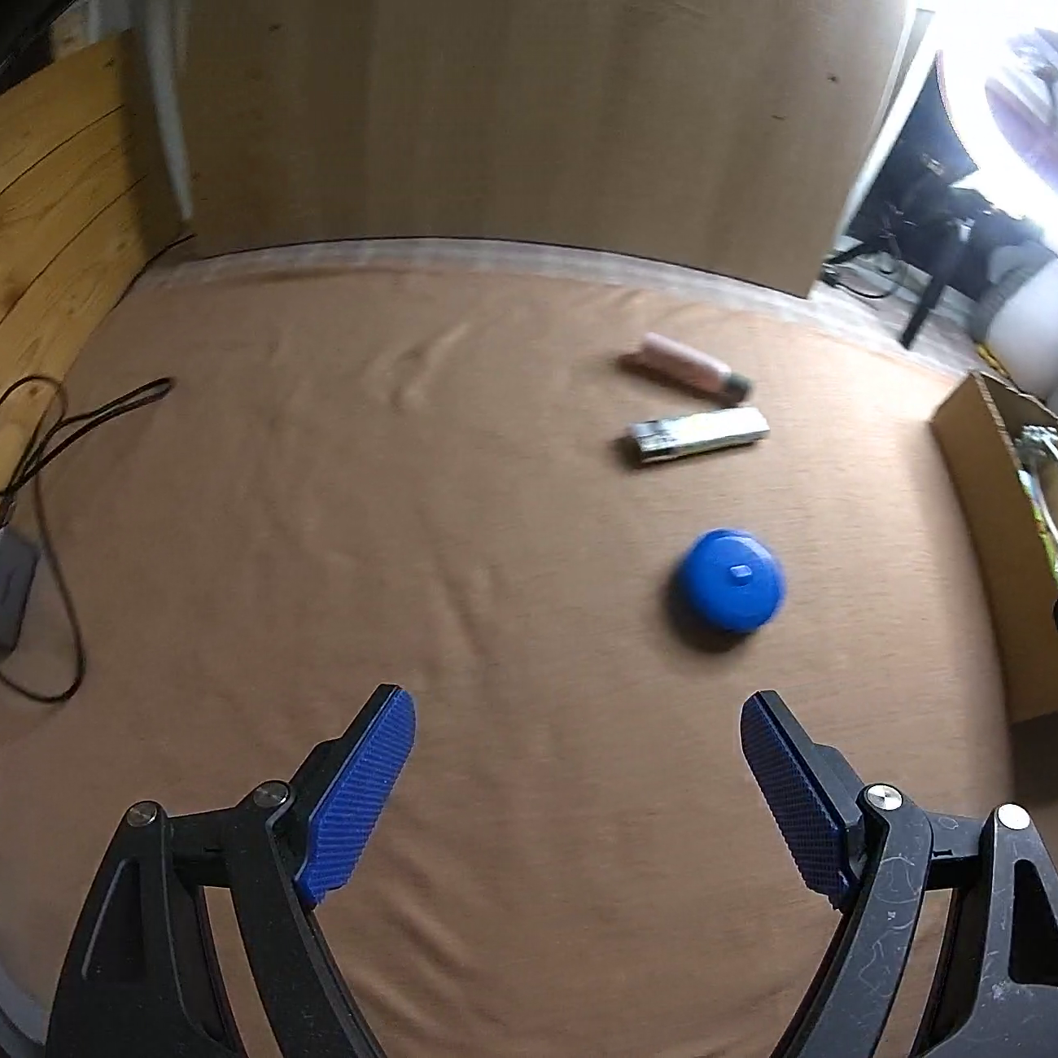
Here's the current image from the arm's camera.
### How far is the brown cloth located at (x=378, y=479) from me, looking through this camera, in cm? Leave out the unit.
22.8

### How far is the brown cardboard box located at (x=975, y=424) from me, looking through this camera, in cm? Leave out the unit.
27.7

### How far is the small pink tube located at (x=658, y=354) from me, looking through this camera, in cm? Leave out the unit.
27.6

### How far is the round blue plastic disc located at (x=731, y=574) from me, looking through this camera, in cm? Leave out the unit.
22.0

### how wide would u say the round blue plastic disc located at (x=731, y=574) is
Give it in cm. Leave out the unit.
4.9

